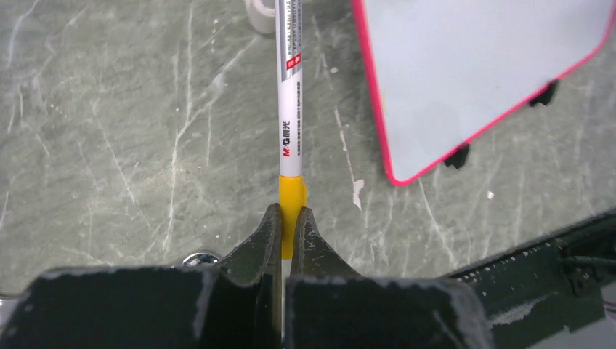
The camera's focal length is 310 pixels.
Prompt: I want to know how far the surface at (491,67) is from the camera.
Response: Around 12.0 in.

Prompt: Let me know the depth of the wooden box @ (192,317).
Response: Not in the image.

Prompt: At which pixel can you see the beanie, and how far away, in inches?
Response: Can't see any beanie.

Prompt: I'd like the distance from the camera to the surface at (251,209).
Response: Around 12.2 in.

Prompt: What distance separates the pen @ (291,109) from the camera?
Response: Around 5.0 in.

